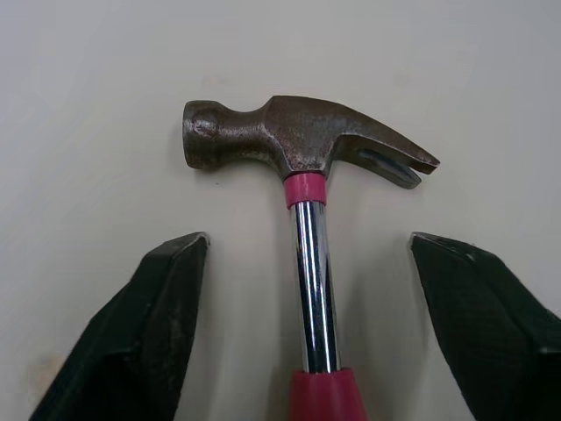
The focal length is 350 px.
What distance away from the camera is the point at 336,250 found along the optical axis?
10.4 centimetres

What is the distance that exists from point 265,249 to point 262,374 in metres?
0.03

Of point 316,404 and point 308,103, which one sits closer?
point 316,404

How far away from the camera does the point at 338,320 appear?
0.321 feet

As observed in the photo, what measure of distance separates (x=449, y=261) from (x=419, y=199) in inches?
1.29

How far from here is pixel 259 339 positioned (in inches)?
3.73

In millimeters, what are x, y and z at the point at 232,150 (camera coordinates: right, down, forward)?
(-15, -18, 101)

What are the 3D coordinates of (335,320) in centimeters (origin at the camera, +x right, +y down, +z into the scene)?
(1.3, 2.8, 8.9)

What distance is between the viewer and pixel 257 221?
10.6 cm

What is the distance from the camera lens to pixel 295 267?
0.09 m

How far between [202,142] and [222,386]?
0.07 metres

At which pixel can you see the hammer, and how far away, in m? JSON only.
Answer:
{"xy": [307, 149], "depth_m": 0.098}

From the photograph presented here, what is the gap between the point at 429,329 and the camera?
98mm

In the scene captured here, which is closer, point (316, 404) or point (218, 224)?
point (316, 404)

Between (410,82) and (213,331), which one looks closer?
(213,331)

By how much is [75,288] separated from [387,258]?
0.294ft

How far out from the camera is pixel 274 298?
0.323ft

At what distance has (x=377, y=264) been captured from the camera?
10.4 centimetres
